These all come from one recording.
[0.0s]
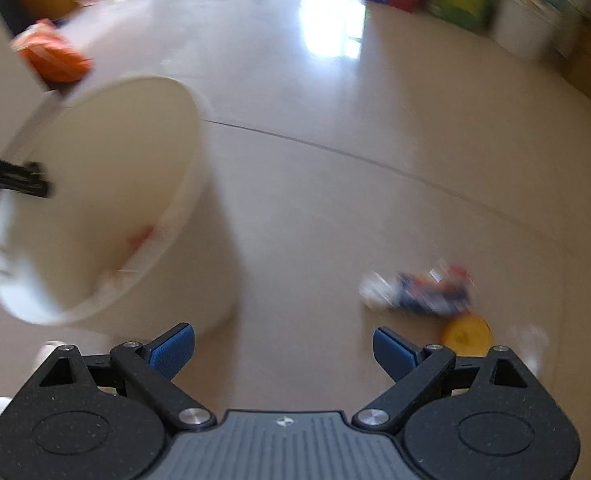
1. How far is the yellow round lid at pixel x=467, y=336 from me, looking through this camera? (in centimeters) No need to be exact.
Along the camera's viewing axis, the yellow round lid at pixel x=467, y=336 is 35cm out.
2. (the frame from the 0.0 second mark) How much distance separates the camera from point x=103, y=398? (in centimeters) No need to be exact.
Measured from the camera, point x=103, y=398 is 5cm away.
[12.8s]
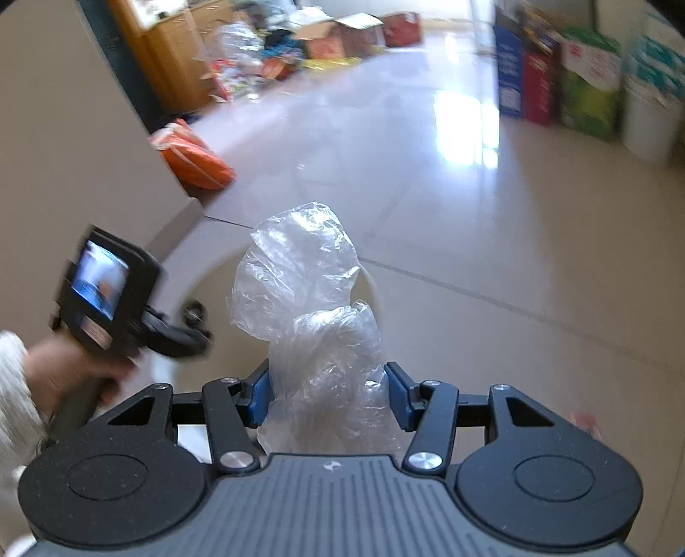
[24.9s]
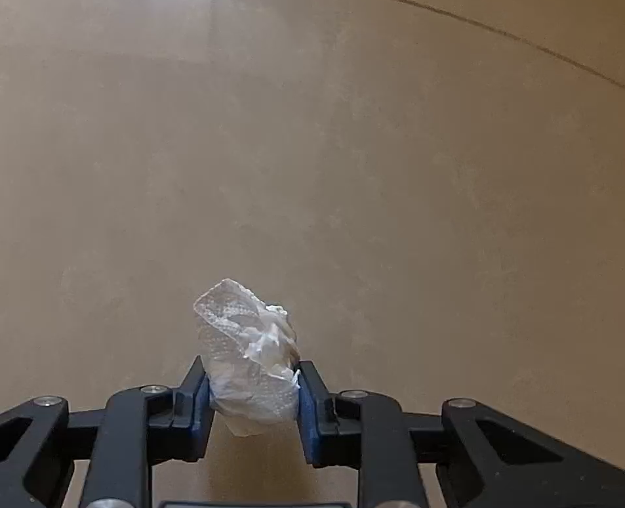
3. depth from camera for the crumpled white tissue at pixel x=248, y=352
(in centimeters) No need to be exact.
The camera depth at the crumpled white tissue at pixel x=248, y=352 is 11cm.
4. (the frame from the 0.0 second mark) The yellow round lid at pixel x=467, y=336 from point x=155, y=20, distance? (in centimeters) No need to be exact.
As the crow flies, the yellow round lid at pixel x=467, y=336 to point x=155, y=20 is 128cm.
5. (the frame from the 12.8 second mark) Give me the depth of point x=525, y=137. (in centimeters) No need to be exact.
Point x=525, y=137 lies at roughly 79cm from the camera.
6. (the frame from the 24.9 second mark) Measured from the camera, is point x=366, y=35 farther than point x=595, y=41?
No.
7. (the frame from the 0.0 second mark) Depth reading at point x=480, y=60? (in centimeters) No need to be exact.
The depth of point x=480, y=60 is 66cm.
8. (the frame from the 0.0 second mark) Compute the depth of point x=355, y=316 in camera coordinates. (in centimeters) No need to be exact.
The camera sees point x=355, y=316 at a depth of 39cm.
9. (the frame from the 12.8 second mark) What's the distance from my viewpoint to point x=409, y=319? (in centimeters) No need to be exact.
The depth of point x=409, y=319 is 54cm.
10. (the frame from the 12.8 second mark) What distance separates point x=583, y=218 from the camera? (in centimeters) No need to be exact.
The camera sees point x=583, y=218 at a depth of 56cm.
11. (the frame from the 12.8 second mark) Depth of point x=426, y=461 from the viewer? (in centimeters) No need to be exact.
The distance between the lens and point x=426, y=461 is 6cm.
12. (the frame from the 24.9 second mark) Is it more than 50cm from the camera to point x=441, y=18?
No.
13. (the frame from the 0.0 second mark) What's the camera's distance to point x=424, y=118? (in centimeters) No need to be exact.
The distance from the camera to point x=424, y=118 is 54cm.
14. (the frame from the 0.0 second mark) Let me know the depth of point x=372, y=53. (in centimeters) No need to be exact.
The estimated depth of point x=372, y=53 from the camera is 63cm.
